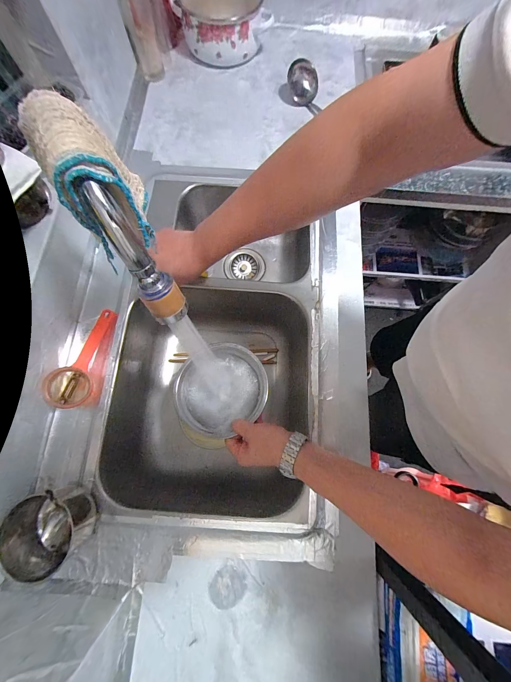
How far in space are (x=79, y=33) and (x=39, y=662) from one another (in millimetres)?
936

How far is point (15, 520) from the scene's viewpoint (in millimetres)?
375

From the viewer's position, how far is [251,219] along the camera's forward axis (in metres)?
0.296

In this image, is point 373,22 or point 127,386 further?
point 373,22

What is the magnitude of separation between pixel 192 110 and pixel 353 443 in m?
0.869

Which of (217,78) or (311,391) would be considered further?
(217,78)

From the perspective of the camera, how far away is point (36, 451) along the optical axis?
432 mm

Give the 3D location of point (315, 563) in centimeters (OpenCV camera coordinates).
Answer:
(9.7, 35.9, 41.9)

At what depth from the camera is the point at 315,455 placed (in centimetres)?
35.8

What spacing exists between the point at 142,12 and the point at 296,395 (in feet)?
3.287

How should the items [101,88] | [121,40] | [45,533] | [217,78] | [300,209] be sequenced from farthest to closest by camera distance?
[217,78] > [121,40] > [101,88] > [45,533] > [300,209]

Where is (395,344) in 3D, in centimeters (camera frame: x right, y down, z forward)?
(47.3, 1.3, 87.5)

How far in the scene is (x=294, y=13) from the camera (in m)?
0.735

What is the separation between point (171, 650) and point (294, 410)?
1.444 ft

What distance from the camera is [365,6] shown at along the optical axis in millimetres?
720

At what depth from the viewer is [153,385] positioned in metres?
0.638

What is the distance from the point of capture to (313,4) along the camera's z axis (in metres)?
0.719

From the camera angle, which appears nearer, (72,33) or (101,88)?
(72,33)

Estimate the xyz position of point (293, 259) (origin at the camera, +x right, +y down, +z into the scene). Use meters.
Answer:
(0.104, -0.223, 0.709)

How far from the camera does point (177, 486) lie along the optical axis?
0.508m

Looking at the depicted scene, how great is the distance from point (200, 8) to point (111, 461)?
1.133m

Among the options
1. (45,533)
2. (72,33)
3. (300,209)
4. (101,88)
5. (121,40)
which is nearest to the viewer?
(300,209)

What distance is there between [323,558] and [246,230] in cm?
51.4
